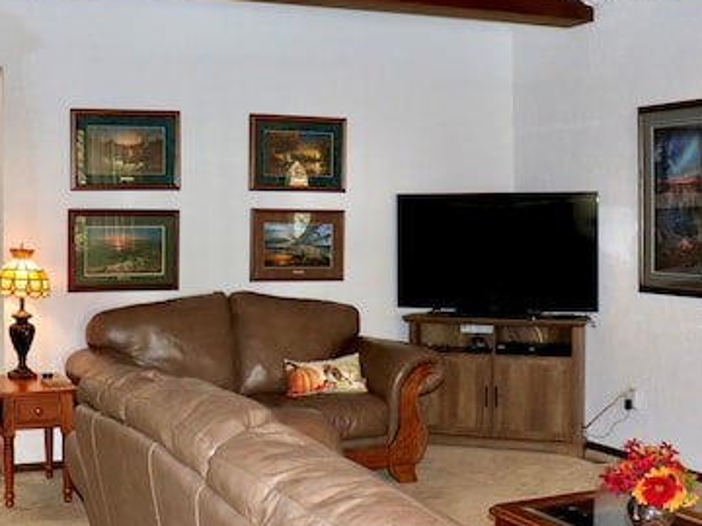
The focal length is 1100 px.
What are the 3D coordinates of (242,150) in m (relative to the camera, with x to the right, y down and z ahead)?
(-0.65, -0.68, 6.60)

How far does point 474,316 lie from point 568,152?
3.99 ft

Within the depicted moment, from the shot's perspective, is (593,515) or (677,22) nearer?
(593,515)

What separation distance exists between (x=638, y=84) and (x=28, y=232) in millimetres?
3593

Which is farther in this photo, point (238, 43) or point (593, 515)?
point (238, 43)

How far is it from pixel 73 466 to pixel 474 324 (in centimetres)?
365

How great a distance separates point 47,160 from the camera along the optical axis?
19.9 ft

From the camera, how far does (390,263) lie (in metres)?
7.08

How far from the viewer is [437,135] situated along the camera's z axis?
23.7ft

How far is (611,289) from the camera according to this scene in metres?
6.70

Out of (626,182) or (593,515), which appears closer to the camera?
(593,515)

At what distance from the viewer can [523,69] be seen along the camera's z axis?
24.2ft

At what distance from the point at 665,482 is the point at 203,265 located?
3557 millimetres

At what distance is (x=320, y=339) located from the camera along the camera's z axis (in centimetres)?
627

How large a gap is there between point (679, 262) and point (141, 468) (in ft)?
13.6

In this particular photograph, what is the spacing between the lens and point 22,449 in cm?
604

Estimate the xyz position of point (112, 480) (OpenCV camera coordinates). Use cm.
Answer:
(-68, 62, 307)

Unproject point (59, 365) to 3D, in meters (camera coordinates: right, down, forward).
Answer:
(-1.65, 0.58, 6.13)

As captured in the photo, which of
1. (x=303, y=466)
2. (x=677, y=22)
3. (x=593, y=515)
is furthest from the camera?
(x=677, y=22)

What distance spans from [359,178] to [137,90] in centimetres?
153

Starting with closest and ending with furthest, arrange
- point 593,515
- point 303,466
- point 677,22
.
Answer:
1. point 303,466
2. point 593,515
3. point 677,22

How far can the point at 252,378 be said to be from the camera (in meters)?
6.04

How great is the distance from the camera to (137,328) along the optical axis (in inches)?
231
